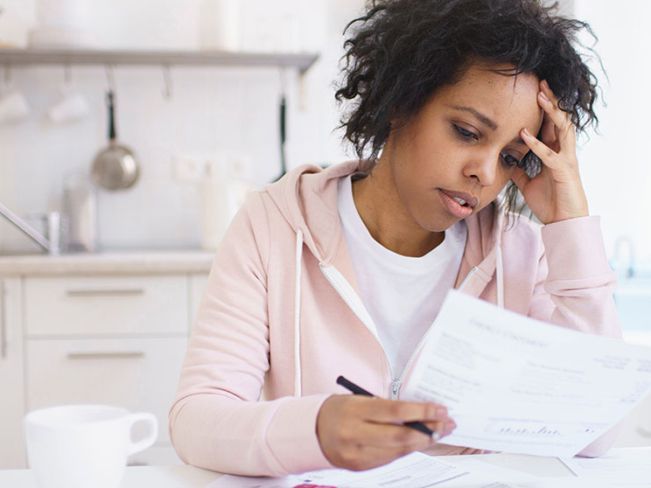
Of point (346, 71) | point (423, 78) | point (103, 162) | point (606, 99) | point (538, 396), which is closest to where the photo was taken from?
point (538, 396)

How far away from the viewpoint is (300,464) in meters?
0.66

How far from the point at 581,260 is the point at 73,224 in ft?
6.70

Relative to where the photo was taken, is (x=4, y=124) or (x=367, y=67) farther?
(x=4, y=124)

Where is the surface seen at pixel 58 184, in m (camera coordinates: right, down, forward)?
(-0.99, -0.22, 2.62)

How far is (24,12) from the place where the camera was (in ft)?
8.57

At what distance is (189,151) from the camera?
2.63 metres

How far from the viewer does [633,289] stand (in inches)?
72.9

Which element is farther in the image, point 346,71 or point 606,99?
point 606,99

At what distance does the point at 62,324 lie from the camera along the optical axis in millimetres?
2084

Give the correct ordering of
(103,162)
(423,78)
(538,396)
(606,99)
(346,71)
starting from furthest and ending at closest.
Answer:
(103,162)
(606,99)
(346,71)
(423,78)
(538,396)

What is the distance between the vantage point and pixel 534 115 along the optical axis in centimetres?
94

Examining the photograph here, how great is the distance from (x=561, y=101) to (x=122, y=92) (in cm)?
201

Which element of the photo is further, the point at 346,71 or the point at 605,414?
the point at 346,71

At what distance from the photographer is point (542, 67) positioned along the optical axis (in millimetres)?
931

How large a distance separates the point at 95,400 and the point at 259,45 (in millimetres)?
1359

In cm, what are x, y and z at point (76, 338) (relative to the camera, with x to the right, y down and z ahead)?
(-74, 28, 209)

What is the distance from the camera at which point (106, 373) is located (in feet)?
6.85

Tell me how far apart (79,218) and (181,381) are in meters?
1.83

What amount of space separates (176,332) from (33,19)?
4.52 ft

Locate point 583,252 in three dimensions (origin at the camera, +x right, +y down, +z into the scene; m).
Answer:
(0.35, 0.01, 0.92)

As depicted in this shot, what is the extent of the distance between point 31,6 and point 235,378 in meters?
2.26

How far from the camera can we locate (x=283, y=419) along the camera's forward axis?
2.23ft
